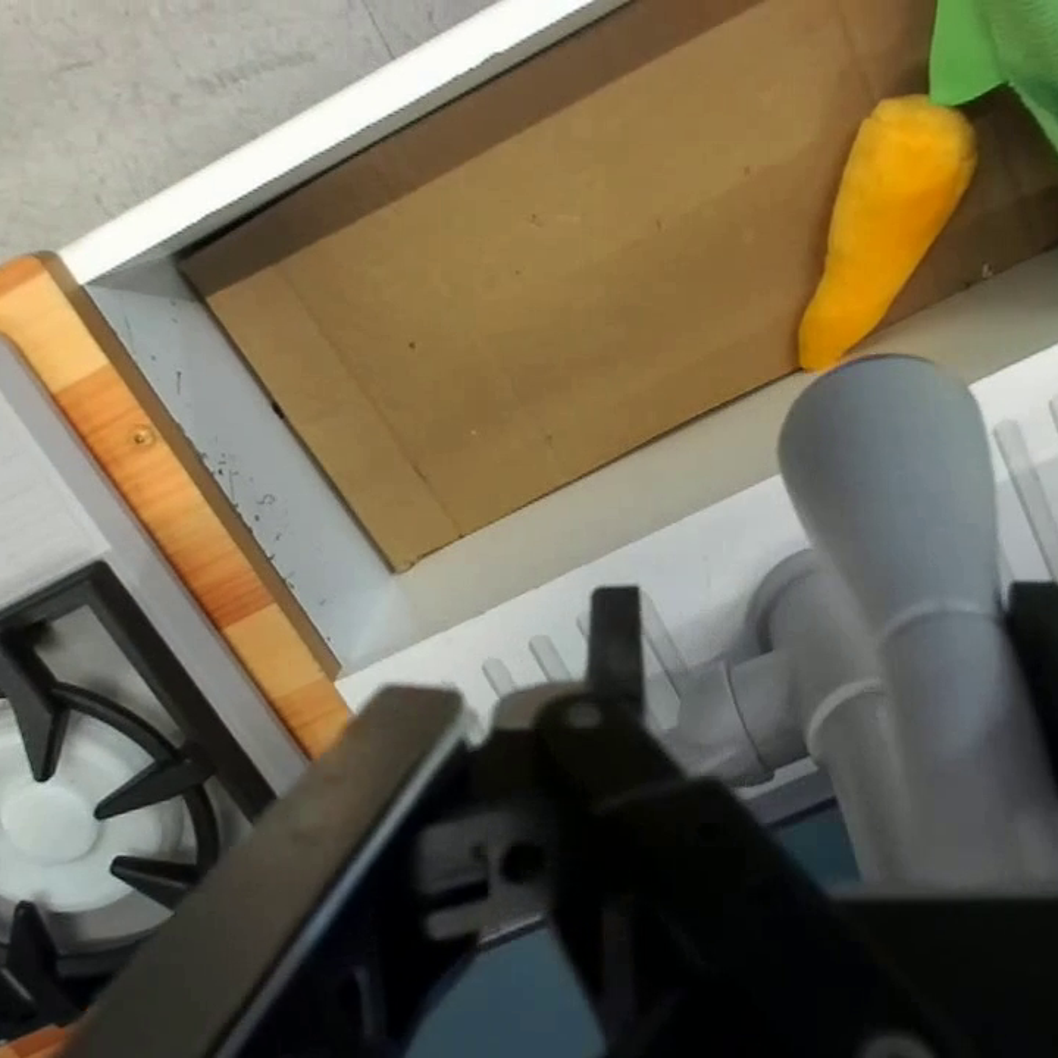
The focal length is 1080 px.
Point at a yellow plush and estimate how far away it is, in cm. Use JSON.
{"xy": [888, 221], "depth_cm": 38.0}
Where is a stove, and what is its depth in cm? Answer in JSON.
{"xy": [36, 823], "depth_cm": 35.1}
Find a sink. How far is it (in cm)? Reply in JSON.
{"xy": [535, 294], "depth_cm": 41.0}
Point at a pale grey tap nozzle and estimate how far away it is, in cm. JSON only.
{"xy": [894, 484], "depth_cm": 17.7}
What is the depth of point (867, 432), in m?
0.18
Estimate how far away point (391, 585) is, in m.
0.44
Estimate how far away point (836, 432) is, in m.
0.19
